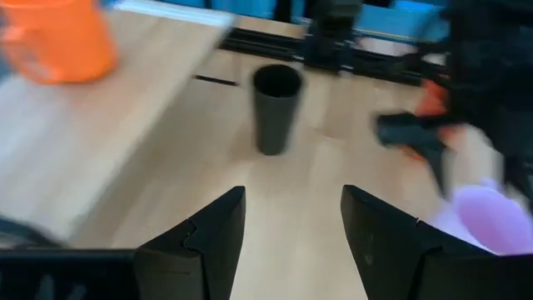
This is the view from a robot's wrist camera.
### Width of the black cup at (278, 80) please. In cm, please. Just the number.
5.7

### Give an estimate of the overall length of the black cup at (278, 80). In cm, please. Just the number.
14.0

### Who's closer to the camera, the handle at (19, 37) or the black cup at (278, 80)?
handle

